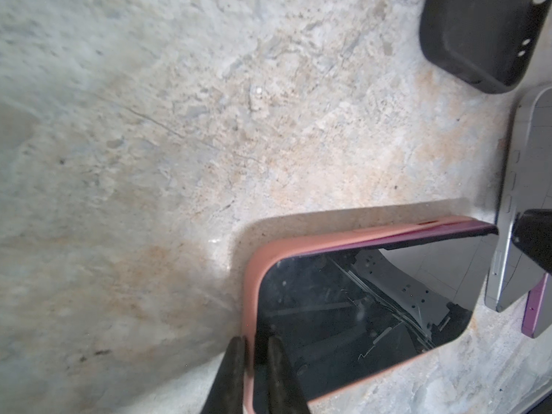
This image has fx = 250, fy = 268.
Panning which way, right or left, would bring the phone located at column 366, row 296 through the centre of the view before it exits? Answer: right
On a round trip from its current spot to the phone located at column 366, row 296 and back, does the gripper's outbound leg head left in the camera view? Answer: no
